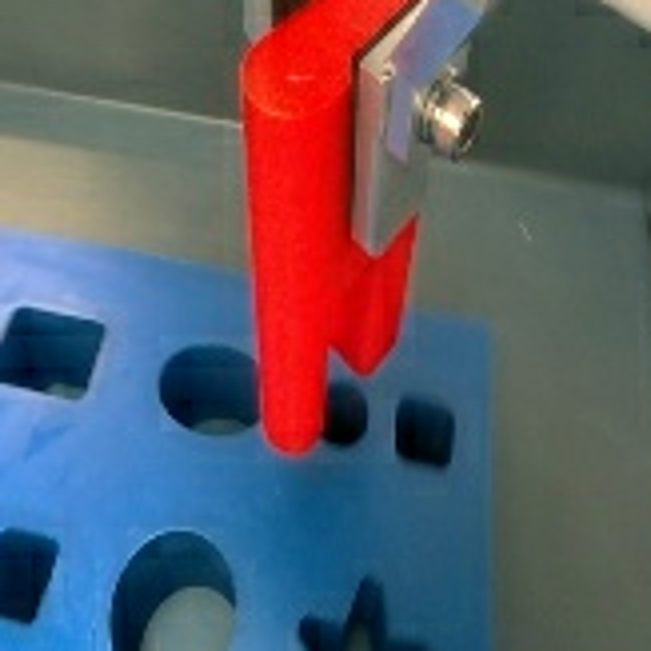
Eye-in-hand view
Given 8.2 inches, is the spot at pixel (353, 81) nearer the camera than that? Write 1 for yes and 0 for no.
1
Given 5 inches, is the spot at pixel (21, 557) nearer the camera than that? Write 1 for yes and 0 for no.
0
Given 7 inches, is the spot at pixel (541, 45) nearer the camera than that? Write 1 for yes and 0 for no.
0
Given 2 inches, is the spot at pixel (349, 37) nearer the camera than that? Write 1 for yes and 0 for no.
0
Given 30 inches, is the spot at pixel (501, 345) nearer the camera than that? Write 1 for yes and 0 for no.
1
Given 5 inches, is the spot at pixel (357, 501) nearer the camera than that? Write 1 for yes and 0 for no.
0
